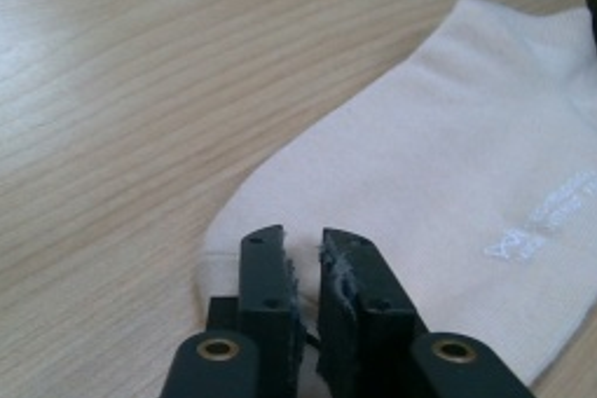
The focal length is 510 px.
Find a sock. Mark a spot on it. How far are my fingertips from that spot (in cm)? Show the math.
Where the fingertips would meet: pixel (296, 298), depth ≈ 11.4 cm
Sock: pixel (502, 162), depth ≈ 13.8 cm
Forward = object depth - fingertip depth = 13.8 - 11.4 = 2.4 cm
Right of the fingertips ≈ 5.8 cm
Down from the fingertips ≈ -3.5 cm
Distance = sqrt(forward^2 + right^2 + down^2) = sqrt(2.4^2 + 5.8^2 + (-3.5)^2) = 7.2 cm
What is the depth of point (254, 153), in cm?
14.5
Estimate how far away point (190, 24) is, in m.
0.173
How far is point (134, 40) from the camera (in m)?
0.164
